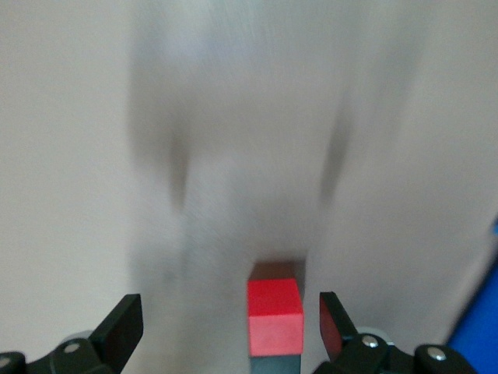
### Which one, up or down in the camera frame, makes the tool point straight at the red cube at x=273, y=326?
down

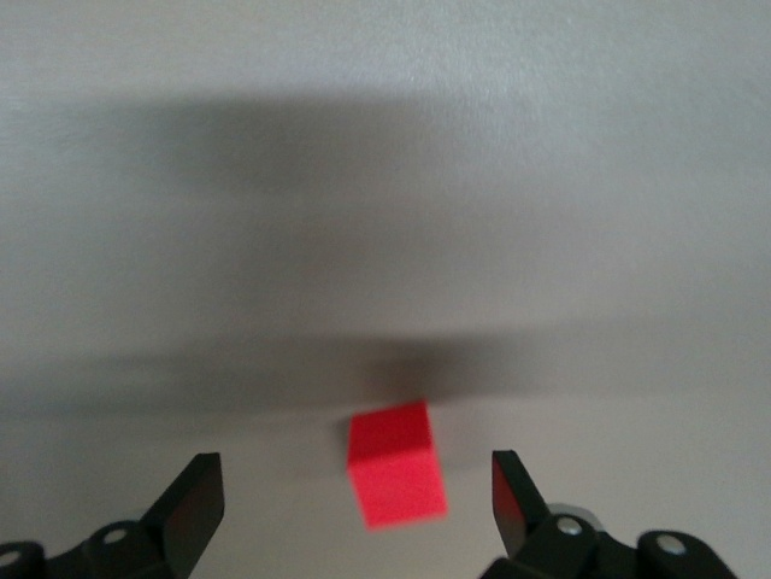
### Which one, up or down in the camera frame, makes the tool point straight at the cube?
down

